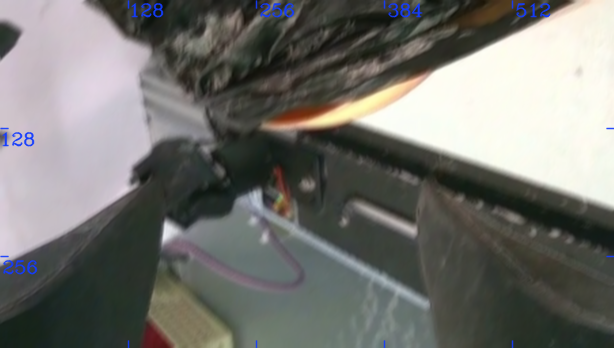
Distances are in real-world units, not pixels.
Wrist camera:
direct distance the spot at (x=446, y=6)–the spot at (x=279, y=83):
7 cm.
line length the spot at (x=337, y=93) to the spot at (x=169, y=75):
10 cm.
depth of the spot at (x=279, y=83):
20 cm.
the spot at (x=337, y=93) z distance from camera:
18 cm.
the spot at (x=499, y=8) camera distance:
14 cm.
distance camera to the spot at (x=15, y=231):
84 cm.
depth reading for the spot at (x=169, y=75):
26 cm.
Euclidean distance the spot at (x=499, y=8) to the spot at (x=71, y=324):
11 cm.
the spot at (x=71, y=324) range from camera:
9 cm.
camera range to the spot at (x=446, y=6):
14 cm.
